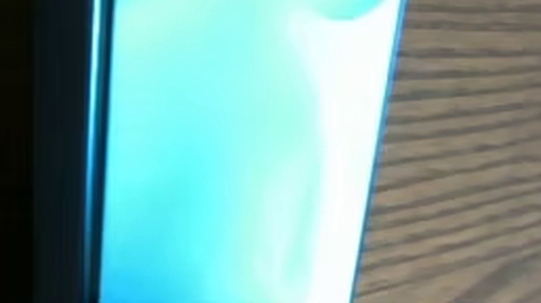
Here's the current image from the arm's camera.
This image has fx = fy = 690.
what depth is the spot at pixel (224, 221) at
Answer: ~0.085 m.
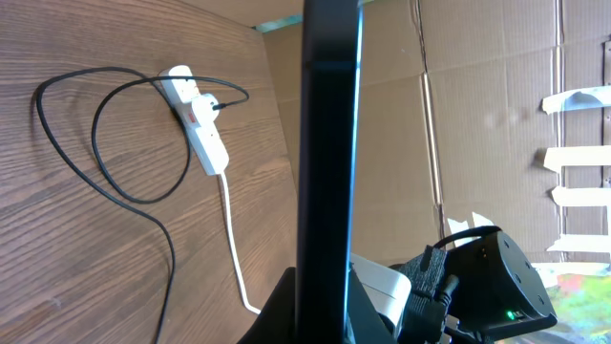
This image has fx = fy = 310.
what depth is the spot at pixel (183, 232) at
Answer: ~0.526 m.
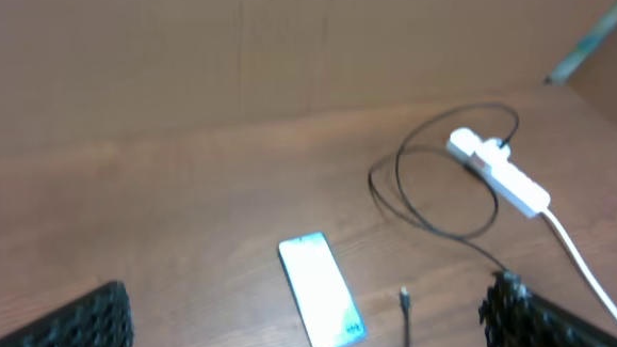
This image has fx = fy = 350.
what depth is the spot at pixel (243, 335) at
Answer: ~0.435 m.
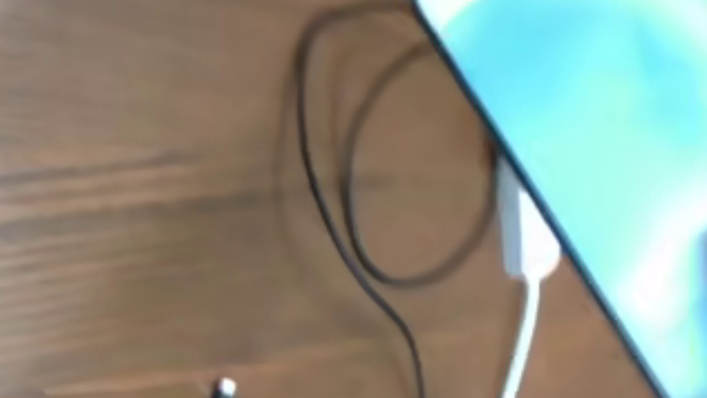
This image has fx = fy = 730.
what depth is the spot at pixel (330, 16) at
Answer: ~0.462 m.
